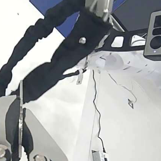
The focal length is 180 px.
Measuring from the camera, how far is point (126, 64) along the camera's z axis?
1.344 ft

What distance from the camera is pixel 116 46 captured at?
36.9cm

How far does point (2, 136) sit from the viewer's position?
0.089 m

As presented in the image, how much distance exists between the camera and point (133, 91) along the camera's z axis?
3.292 m

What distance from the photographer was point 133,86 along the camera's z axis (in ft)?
11.089

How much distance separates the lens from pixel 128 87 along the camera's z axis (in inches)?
125.47

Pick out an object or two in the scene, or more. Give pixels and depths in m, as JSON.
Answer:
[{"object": "key", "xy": [21, 122], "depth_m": 0.111}]

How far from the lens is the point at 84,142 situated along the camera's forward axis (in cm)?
160.1

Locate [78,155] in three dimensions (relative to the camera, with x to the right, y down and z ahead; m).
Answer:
(-0.003, 0.598, 1.451)

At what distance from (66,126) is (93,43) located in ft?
1.116

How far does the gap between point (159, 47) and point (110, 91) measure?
7.649 ft

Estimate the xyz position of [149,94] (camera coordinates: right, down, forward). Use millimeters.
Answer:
(1213, 269, 3802)

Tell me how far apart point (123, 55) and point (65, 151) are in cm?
25.3

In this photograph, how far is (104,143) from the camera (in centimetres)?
184.7
